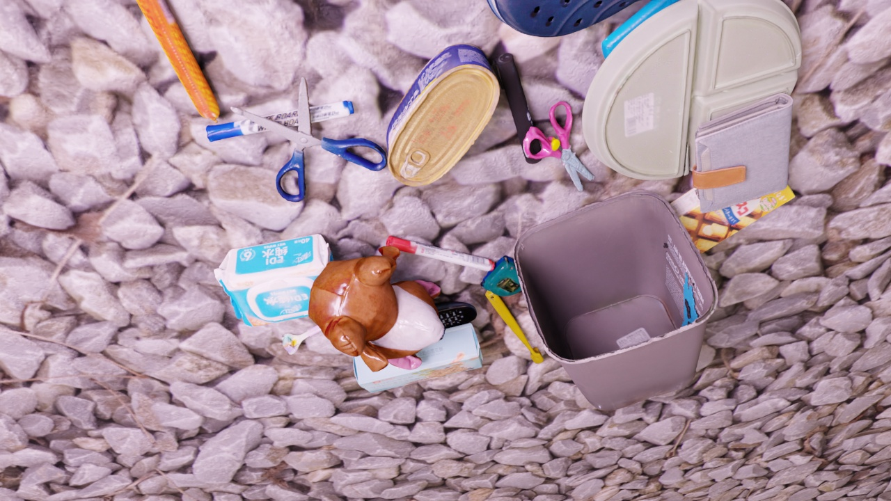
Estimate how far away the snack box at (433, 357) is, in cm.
89.7
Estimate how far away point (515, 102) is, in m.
0.653
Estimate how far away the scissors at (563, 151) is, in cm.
70.6
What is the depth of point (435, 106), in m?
0.612
